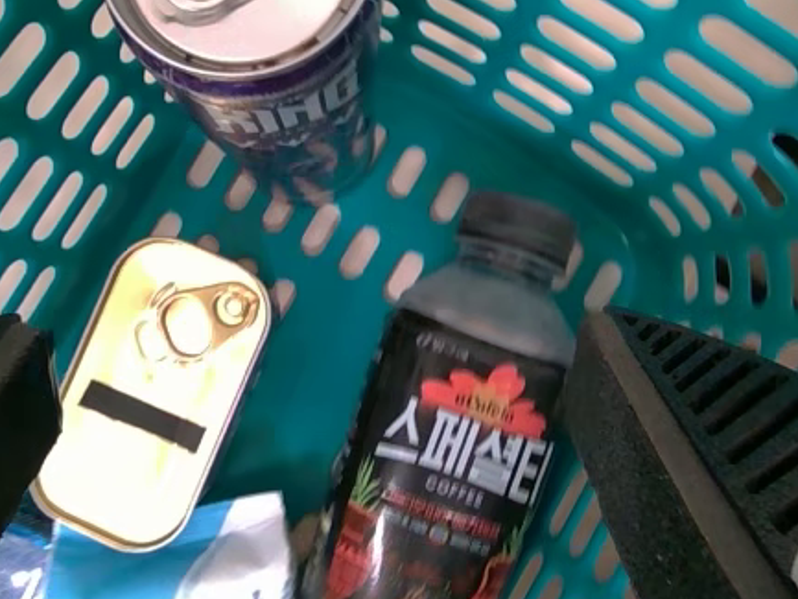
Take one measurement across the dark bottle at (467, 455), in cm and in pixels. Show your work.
Actual size ≈ 6.2 cm
Endpoints: (356, 415), (545, 483)
Size in the image = √((545 − 356)² + (483 − 415)²) = 201 px
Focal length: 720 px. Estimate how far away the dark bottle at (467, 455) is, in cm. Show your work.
Distance = focal length × actual size / size in the image = 720 × 6.2 / 201 = 22.2 cm
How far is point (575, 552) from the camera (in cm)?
23.3
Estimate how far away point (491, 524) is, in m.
0.217
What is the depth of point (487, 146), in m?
0.285
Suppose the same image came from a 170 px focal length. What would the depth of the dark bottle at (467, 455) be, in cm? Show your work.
Distance = focal length × actual size / size in the image = 170 × 6.2 / 201 = 5.2 cm
